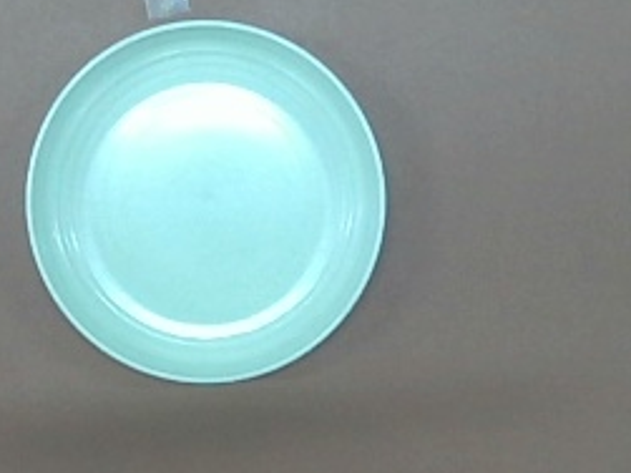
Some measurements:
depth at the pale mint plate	55 cm
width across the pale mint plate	20 cm
